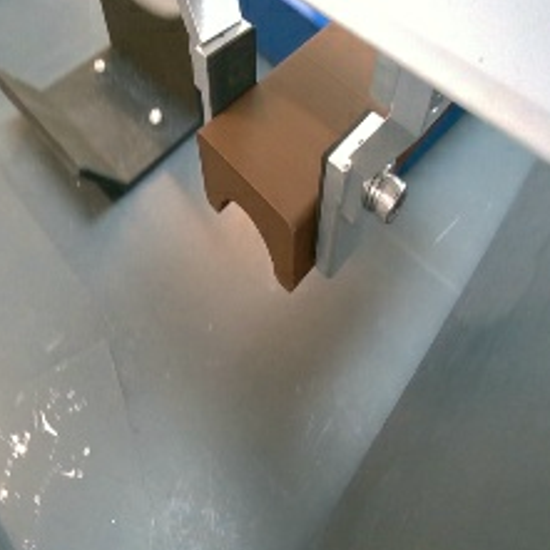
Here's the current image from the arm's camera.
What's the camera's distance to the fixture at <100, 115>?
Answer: Roughly 30.0 centimeters
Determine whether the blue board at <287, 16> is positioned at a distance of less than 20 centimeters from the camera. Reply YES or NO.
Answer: NO
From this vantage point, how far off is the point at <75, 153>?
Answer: Roughly 24.8 centimeters
